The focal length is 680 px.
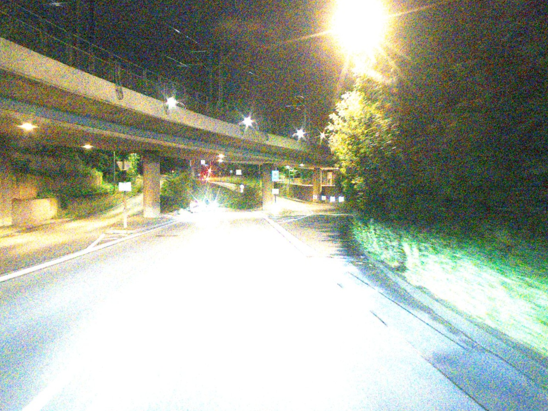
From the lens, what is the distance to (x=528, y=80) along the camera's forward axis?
968 centimetres

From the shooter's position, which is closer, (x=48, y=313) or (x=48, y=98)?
(x=48, y=313)

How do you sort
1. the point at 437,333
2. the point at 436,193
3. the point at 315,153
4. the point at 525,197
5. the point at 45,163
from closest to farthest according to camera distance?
the point at 525,197, the point at 437,333, the point at 436,193, the point at 45,163, the point at 315,153

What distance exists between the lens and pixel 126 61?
35.0 metres

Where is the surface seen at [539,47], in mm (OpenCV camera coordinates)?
(2947, -1673, 7546)

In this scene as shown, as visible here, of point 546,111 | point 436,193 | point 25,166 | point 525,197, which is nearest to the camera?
point 546,111

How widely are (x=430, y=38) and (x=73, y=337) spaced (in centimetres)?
878

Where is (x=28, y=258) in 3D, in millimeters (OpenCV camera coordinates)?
(-6867, 1406, 18885)

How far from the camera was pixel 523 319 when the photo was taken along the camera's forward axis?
6780 millimetres

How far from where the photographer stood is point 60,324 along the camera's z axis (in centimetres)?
861

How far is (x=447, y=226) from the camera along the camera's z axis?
14323 mm

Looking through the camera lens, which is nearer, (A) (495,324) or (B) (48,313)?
(A) (495,324)

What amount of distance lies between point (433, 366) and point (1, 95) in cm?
2373

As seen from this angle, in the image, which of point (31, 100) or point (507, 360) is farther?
point (31, 100)

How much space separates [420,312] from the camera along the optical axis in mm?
9815

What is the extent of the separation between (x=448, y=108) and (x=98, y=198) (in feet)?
208

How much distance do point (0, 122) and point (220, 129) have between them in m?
22.8

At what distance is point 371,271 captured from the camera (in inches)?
615

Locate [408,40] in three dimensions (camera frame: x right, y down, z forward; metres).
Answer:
(2.26, -2.66, 11.44)

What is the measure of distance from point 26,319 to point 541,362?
636cm

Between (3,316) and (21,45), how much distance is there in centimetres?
1781

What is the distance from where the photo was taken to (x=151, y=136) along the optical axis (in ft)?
141

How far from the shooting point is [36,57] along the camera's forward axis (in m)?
25.1
